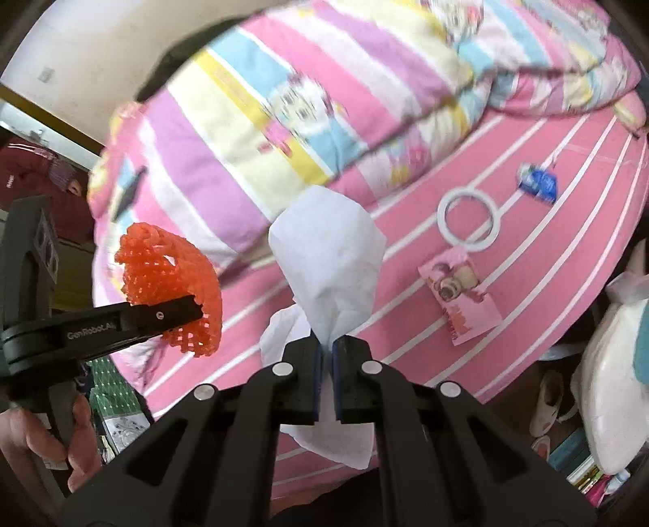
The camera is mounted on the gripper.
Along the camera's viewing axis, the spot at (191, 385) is 42.3 cm out.
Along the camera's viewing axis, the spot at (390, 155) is 32.0 cm out.
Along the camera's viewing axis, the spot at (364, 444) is 11.6 cm out.
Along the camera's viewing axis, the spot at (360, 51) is 25.2 cm out.
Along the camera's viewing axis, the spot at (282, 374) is 7.3 cm out.
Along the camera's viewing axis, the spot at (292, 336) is 12.1 cm out.
